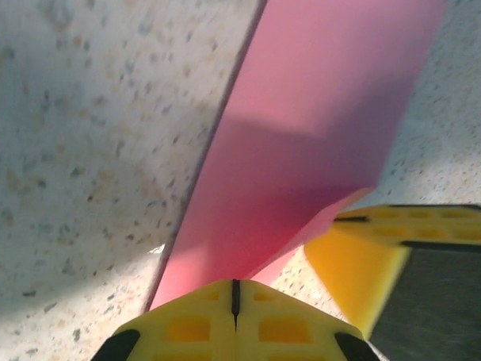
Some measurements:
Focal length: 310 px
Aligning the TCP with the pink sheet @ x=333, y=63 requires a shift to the right.
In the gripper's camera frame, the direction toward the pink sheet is up.
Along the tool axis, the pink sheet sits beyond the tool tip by seven centimetres.
